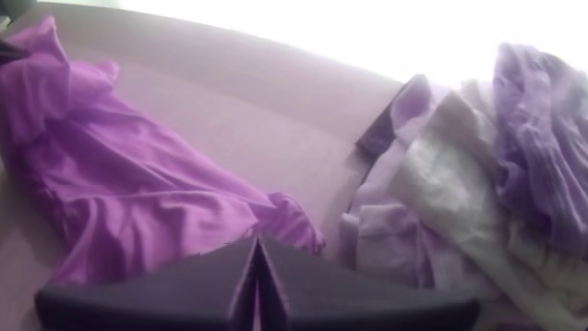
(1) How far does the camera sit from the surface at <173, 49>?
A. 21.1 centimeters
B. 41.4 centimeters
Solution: B
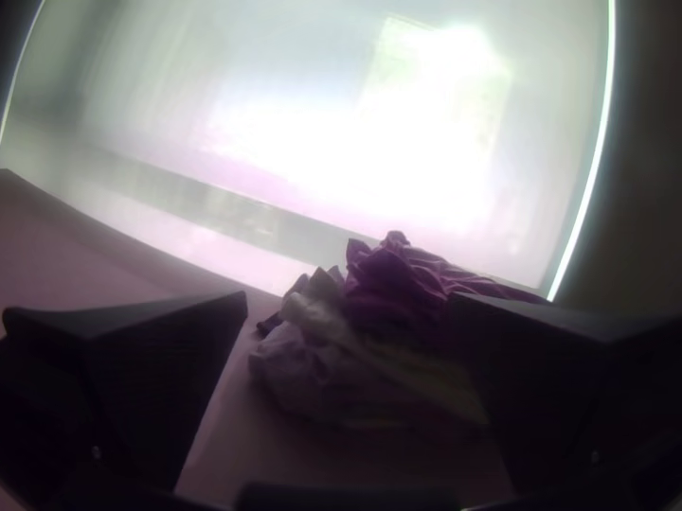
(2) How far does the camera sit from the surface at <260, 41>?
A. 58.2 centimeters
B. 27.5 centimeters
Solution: A
